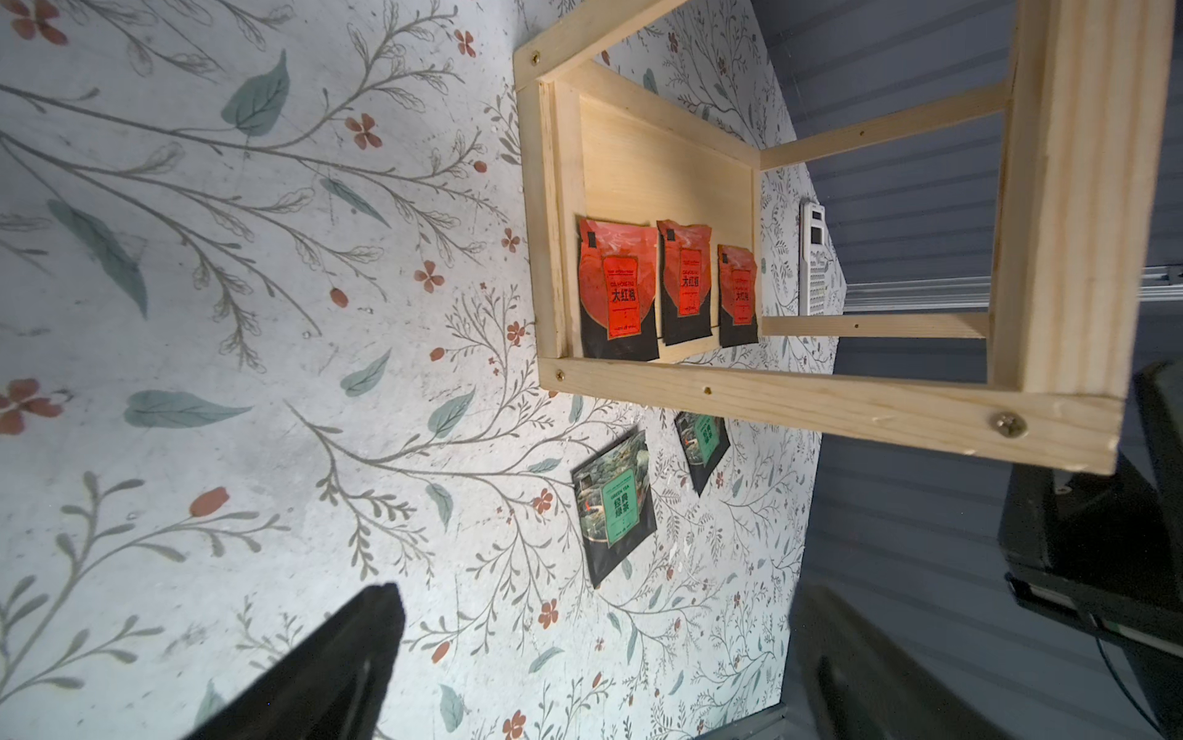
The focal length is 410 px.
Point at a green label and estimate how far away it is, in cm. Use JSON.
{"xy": [621, 517], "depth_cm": 32.3}
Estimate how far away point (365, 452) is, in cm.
18.9
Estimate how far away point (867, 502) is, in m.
0.729
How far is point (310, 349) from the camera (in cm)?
17.1
